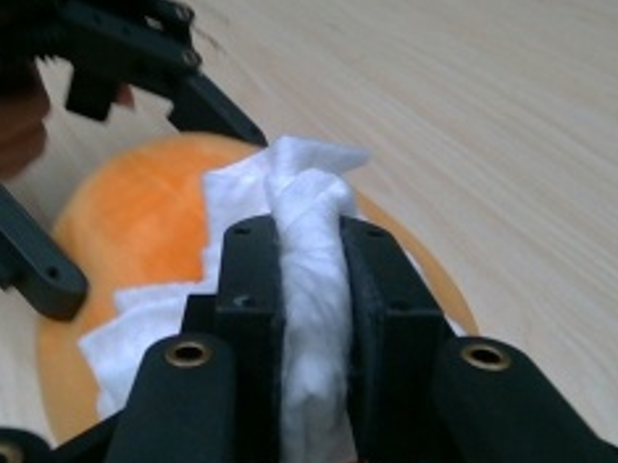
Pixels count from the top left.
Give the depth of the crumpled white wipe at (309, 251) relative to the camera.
The z-distance from the camera to the crumpled white wipe at (309, 251) is 9.5 centimetres.

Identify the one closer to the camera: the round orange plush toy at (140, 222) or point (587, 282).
Of the round orange plush toy at (140, 222) and point (587, 282), nearest the camera position is the round orange plush toy at (140, 222).

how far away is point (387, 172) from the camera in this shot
The distance between the lens and point (387, 172) is 30.8 centimetres.

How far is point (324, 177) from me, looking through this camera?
Seen from the camera, point (324, 177) lies at a depth of 12.6 centimetres.

